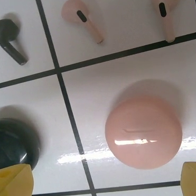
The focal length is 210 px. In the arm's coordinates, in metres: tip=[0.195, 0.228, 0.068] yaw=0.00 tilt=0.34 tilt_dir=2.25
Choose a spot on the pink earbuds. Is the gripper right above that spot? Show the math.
Pink earbuds: pixel (82, 16)
Where the gripper would land: (123, 129)
Gap right in the picture ≈ -0.023 m
Gap up in the picture ≈ 0.075 m
Picture right, in the arm's axes = (cos(yaw), sin(yaw)) = (cos(0.00), sin(0.00)) = (1.000, 0.000)
Picture up, in the arm's axes = (-sin(yaw), cos(yaw)) = (0.000, 1.000)
Move = gap right * picture right + gap up * picture up = -0.023 * (1.000, 0.000) + 0.075 * (0.000, 1.000) = (-0.023, 0.075) m
New position = tip + move = (0.195, 0.228) + (-0.023, 0.075) = (0.172, 0.303) m
Distance to move = sqrt((-0.023)^2 + 0.075^2) = 0.078 m
Lined up (within 0.02 m)? 0.078 >= 0.02, so no
